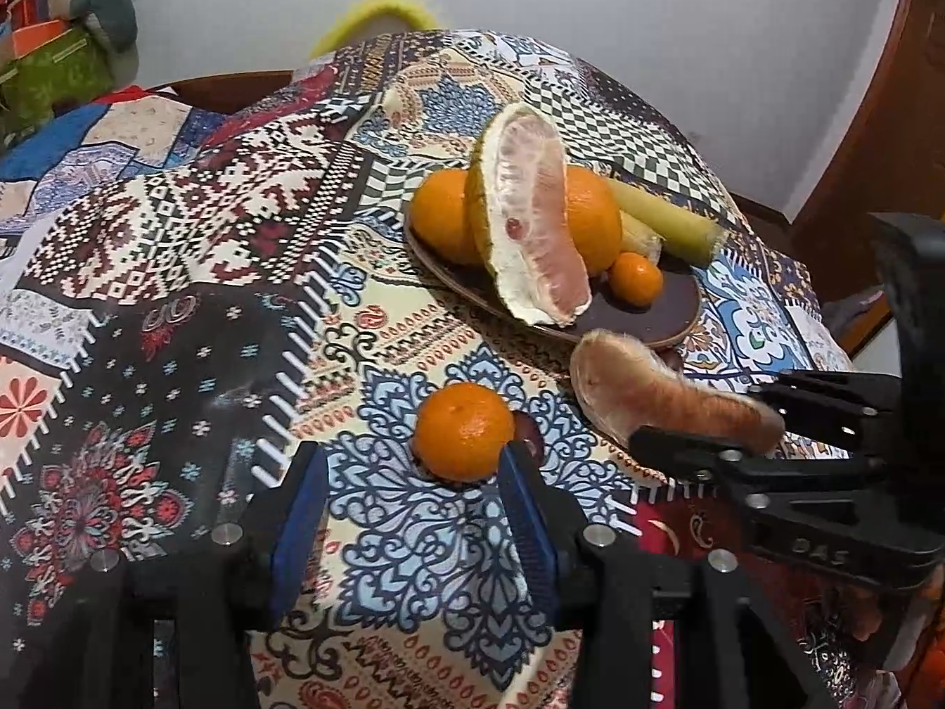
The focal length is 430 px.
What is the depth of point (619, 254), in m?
0.229
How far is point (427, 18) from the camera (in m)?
1.087
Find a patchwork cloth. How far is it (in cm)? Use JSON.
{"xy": [169, 283], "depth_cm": 20.9}
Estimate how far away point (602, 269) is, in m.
0.223
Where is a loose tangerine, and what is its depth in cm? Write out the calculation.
Position in the image: (462, 431)
Opposite edges: (435, 478), (486, 388)
Span in pixels = √((486 - 435)² + (478 - 388)²) = 103 px
Physical span ≈ 3.8 cm
Distance from the camera = focal length · physical span / span in pixels = 430 · 3.8 / 103 = 15.9 cm
